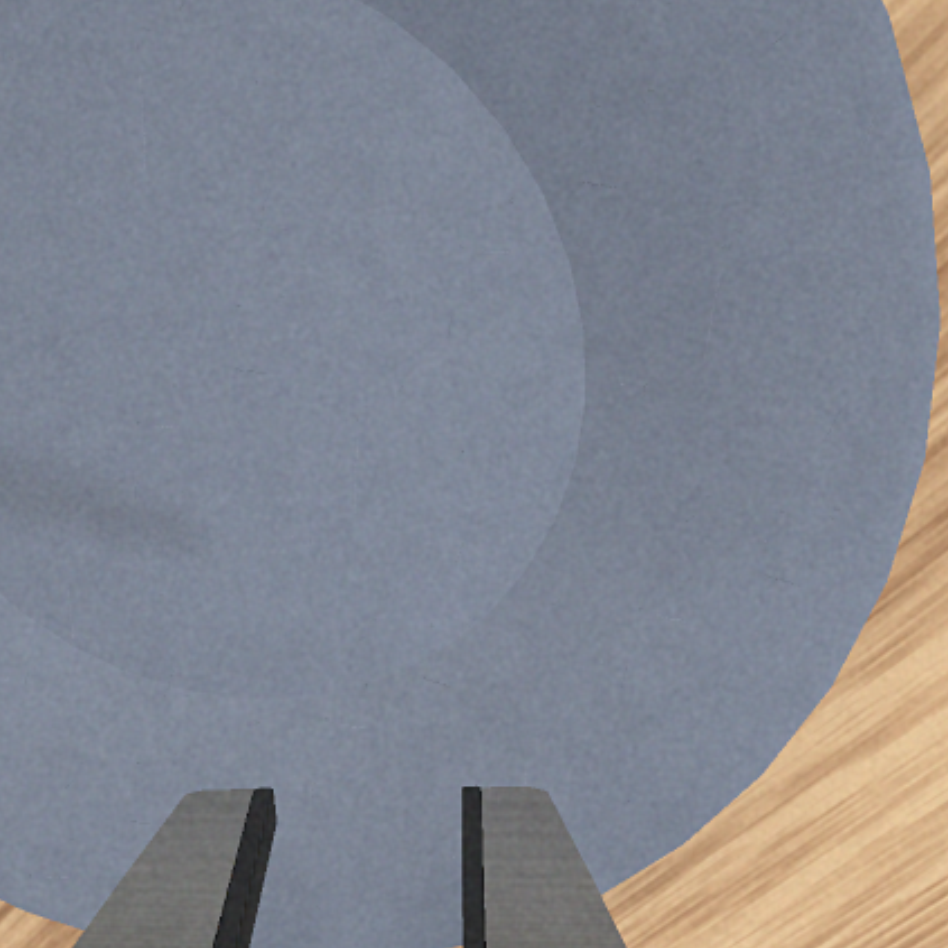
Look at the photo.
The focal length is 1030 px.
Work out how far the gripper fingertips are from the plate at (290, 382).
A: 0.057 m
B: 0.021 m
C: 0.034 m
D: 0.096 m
A

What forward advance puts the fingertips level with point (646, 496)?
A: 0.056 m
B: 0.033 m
B

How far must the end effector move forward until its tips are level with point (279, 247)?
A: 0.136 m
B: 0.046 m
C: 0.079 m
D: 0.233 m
B

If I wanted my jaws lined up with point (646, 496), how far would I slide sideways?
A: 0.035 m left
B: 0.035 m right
B

